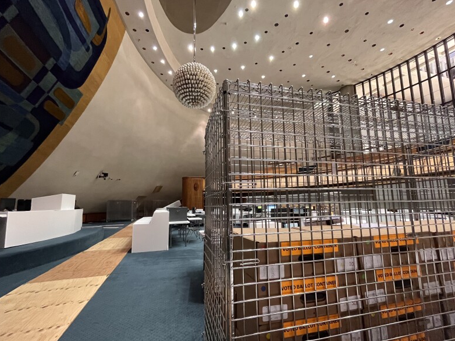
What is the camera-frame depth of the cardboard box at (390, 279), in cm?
77.1
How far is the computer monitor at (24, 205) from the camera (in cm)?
472.7
